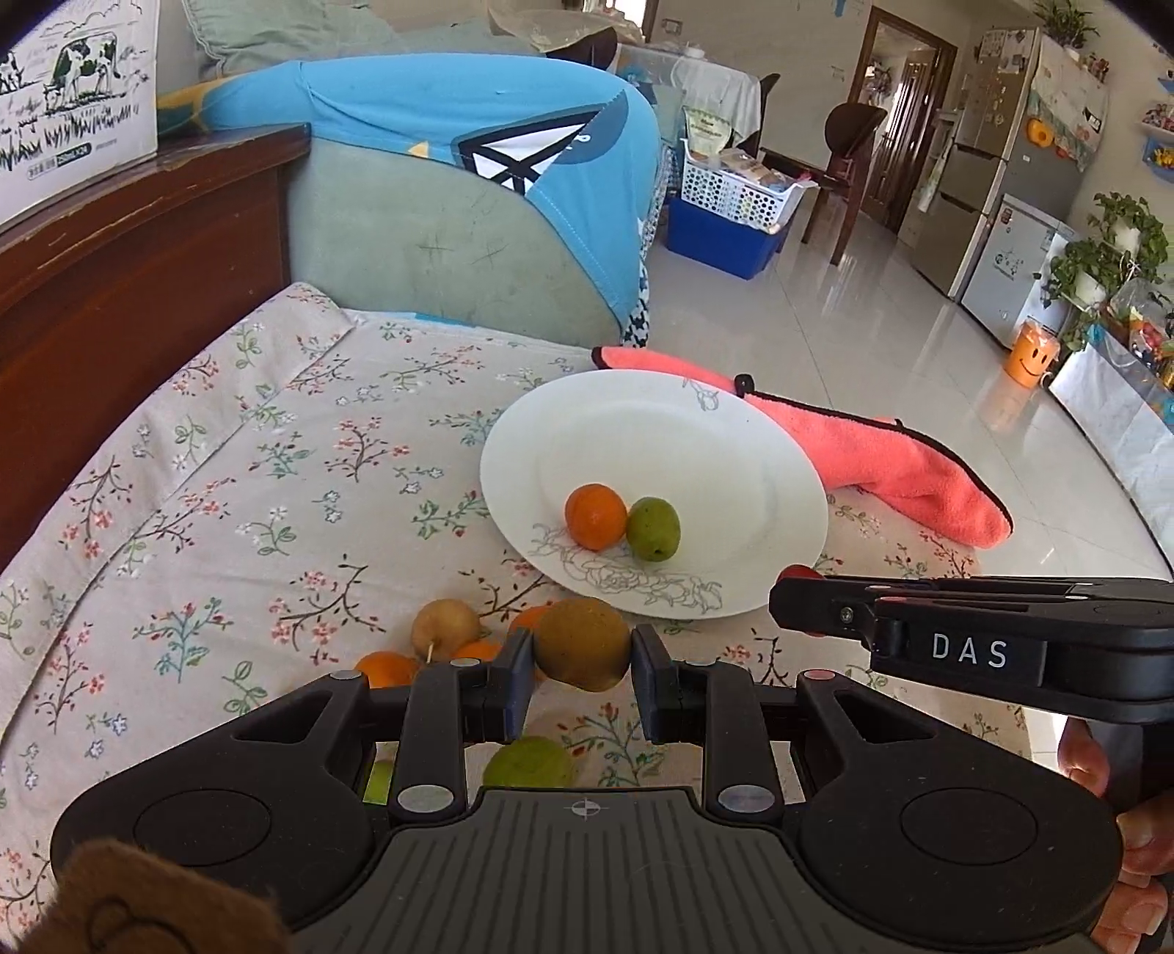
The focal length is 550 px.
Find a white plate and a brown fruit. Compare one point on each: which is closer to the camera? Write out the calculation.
White plate: pixel (743, 488), depth ≈ 33.8 cm
Brown fruit: pixel (580, 641), depth ≈ 14.0 cm
Compare the depths: 14.0 < 33.8
Closer: brown fruit
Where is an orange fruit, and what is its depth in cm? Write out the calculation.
Pixel: (596, 514)
Edge pixels: (595, 483), (595, 550)
Span in the image = 550 - 483 = 67 px
Physical span ≈ 3.3 cm
Distance from the camera = focal length × physical span / span in the image = 550 × 3.3 / 67 = 27.1 cm
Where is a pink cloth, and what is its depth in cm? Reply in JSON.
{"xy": [882, 459], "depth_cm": 34.8}
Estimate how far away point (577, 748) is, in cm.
21.1
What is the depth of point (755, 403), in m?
0.385
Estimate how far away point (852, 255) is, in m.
2.533
